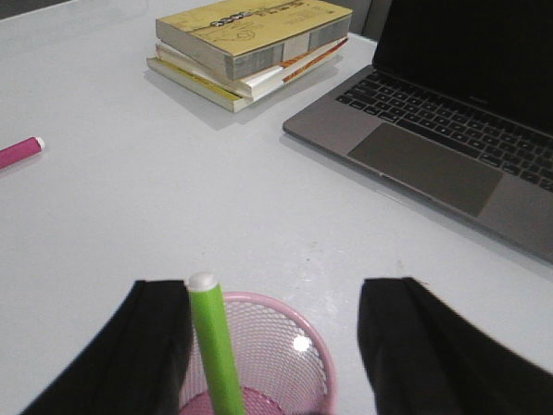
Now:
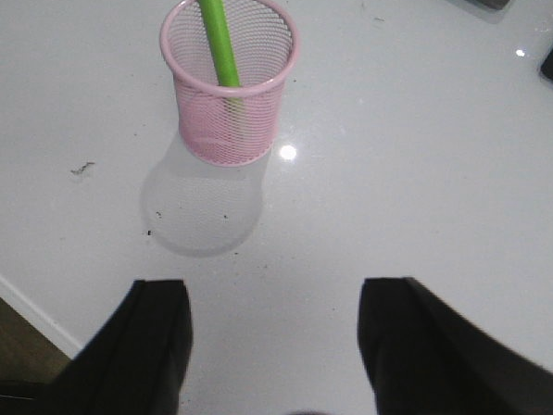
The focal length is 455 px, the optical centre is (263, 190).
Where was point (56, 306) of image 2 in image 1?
out of view
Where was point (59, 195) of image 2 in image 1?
out of view
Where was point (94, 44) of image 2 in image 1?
[63, 324]
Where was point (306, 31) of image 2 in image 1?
[334, 298]
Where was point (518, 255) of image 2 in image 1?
out of view
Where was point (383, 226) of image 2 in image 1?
out of view
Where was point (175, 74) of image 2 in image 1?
out of view
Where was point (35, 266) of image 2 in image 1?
out of view
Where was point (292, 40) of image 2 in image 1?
[327, 377]
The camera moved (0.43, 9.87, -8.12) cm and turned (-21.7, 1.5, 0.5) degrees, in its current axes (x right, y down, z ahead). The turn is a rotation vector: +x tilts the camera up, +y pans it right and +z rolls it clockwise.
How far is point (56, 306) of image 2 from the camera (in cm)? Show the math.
In image 1: out of view, so can't triangulate
Estimated depth ≈ 30.4 cm
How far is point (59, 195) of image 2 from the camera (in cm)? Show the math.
In image 1: out of view, so can't triangulate
Estimated depth ≈ 33.8 cm
